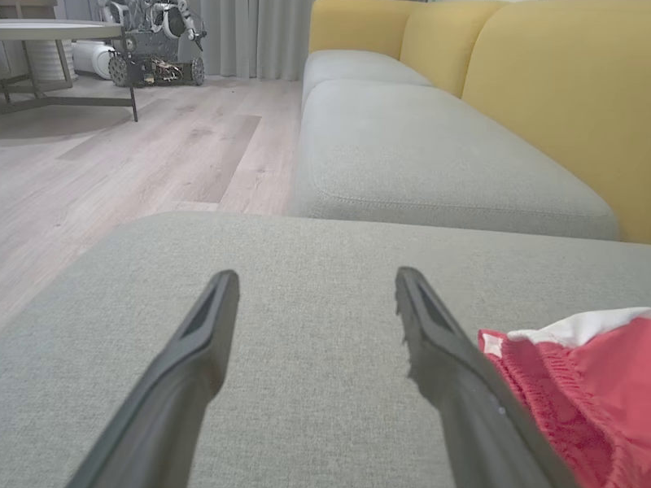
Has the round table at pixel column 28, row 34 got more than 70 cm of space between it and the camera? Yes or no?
yes
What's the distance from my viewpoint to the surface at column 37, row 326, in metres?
roughly 0.307 m
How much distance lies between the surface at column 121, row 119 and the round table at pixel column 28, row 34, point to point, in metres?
roughly 0.586 m
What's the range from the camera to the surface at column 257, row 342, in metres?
roughly 0.292 m
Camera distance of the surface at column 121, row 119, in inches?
roughly 82.7 in
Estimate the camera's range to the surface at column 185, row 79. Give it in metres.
roughly 2.994 m
